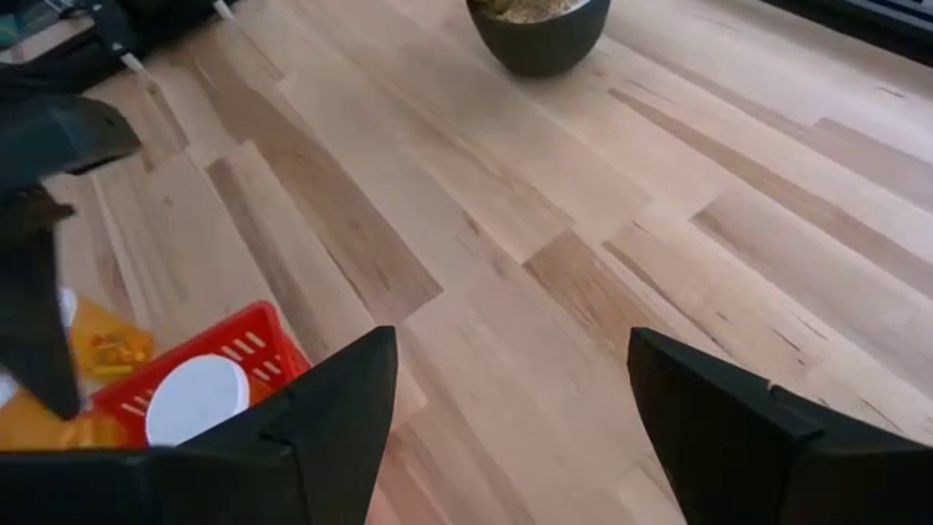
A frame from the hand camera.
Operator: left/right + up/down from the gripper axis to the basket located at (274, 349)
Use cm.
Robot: Left: 11.4 cm and down: 7.1 cm.
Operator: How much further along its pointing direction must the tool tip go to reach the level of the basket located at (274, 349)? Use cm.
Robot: 11.5 cm.
